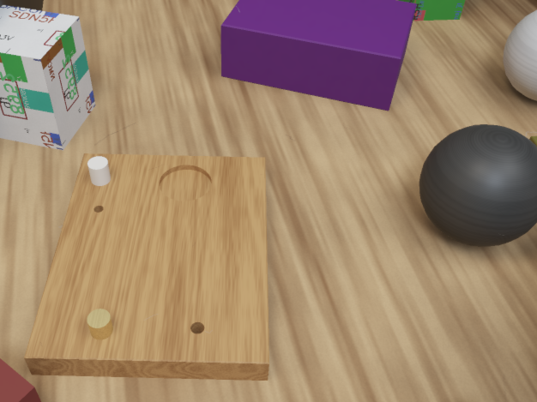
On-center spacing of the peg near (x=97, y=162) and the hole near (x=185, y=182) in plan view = 0.042m
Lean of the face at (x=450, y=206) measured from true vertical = 12 deg
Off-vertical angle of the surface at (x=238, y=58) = 0 deg
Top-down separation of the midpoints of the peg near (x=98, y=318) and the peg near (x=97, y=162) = 0.089m
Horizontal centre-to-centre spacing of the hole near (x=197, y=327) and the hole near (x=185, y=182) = 0.086m
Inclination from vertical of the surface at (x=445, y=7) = 0 deg
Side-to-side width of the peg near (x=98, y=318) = 0.009m
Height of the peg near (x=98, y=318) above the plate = 0.008m
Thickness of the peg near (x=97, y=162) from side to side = 0.010m
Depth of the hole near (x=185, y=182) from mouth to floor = 0.003m
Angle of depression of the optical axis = 45 deg
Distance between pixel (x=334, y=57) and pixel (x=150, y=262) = 0.171m
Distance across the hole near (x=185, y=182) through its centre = 0.026m
